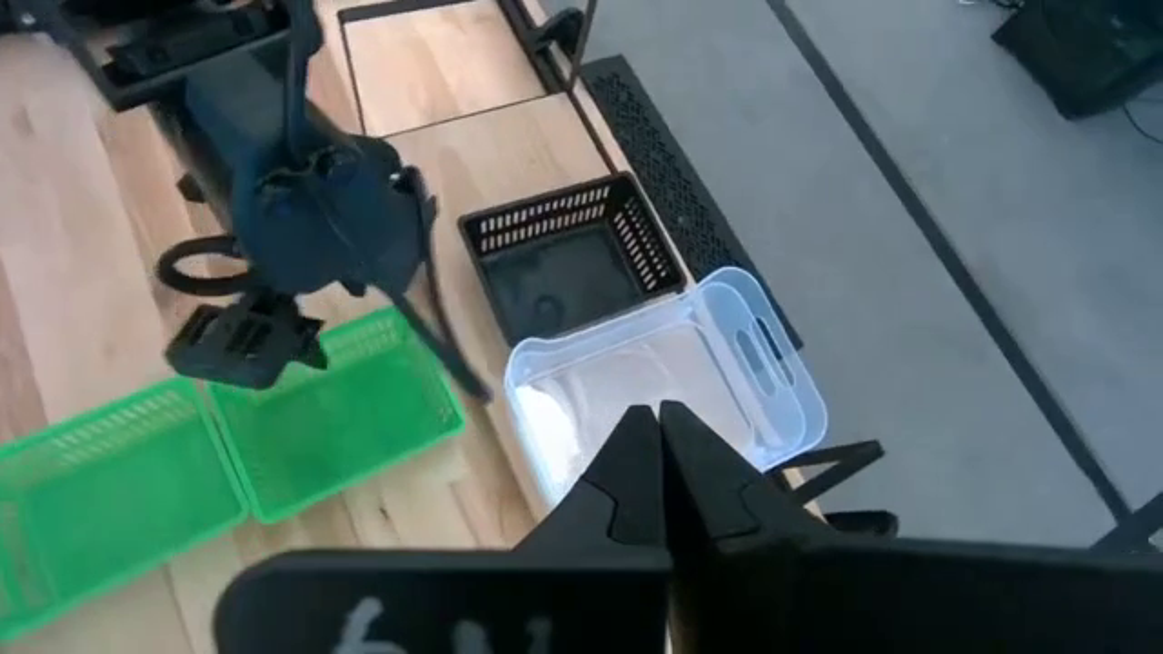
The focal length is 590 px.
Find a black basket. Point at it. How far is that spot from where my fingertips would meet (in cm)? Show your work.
Where the fingertips would meet: at (647, 429), depth ≈ 10.9 cm
Black basket: at (575, 260), depth ≈ 52.6 cm
Forward = object depth − fingertip depth = 52.6 − 10.9 = 41.7 cm
Right of the fingertips ≈ -2.4 cm
Down from the fingertips ≈ -8.0 cm
Straight-line distance = √(forward² + right² + down²) = √(41.7² + (-2.4)² + (-8.0)²) = 42.5 cm
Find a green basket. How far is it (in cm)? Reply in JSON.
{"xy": [346, 418], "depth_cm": 47.6}
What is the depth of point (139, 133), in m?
0.515
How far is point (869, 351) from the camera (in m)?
1.631
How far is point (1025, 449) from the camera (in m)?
1.636
